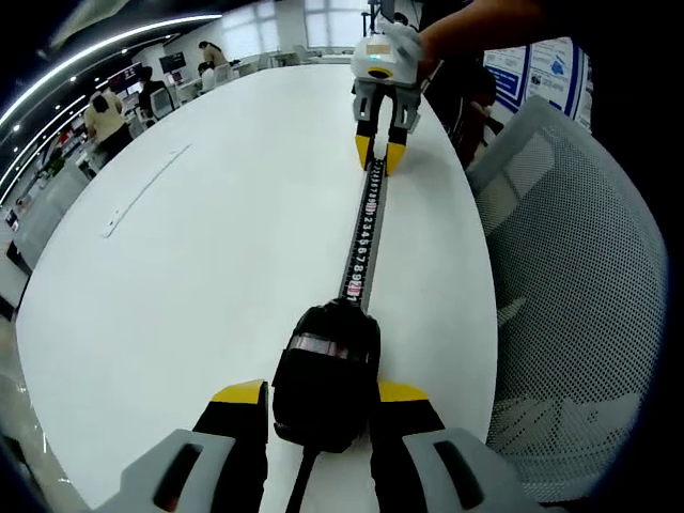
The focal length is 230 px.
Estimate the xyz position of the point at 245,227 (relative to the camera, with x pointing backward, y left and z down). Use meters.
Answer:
(-0.250, 0.102, -0.053)

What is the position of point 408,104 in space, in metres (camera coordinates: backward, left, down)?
(-0.214, -0.096, -0.210)

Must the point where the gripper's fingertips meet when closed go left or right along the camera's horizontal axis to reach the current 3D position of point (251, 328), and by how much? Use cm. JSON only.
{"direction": "left", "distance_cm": 7.4}

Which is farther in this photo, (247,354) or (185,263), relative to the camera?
(185,263)

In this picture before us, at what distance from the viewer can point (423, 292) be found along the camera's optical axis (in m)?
0.194

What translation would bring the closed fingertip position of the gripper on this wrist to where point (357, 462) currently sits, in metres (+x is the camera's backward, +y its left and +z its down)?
(-0.008, -0.015, 0.082)

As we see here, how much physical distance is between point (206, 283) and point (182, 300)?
0.115 ft

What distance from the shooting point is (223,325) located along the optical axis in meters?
0.188

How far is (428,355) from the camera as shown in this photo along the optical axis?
0.165 meters

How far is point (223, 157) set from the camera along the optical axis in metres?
0.361

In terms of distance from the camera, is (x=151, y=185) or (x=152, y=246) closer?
(x=152, y=246)

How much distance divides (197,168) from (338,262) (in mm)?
361

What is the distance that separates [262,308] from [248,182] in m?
0.205

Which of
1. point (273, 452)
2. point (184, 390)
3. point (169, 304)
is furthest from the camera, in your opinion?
point (169, 304)

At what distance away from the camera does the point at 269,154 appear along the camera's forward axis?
34.3 cm

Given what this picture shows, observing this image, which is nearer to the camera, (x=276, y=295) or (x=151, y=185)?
(x=276, y=295)

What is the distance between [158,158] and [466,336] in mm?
769

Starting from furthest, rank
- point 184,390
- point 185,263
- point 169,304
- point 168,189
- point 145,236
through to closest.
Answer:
point 168,189
point 145,236
point 185,263
point 169,304
point 184,390

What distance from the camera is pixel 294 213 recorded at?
0.842ft

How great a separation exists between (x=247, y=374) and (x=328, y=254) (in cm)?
13.4

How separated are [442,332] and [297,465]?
0.160 metres

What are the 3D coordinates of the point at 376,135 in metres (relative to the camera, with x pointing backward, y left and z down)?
(-0.362, -0.083, -0.256)

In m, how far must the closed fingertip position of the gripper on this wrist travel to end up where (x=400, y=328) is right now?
0.083

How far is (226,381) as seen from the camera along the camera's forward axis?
0.527ft

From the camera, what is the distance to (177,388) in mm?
154

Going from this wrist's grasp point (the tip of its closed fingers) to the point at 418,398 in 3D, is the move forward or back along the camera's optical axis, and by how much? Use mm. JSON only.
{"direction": "back", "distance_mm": 35}

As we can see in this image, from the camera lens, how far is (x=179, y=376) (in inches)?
6.32
